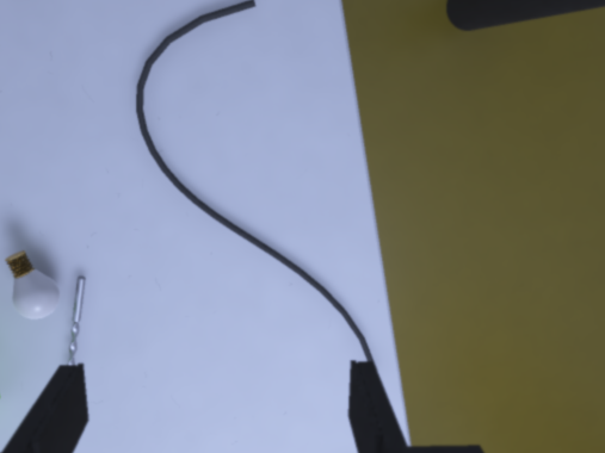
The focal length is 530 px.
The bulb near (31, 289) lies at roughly 33.6cm from the camera.
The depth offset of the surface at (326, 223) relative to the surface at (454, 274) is -80.1cm.
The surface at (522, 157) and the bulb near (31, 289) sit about 100.9cm from each other.
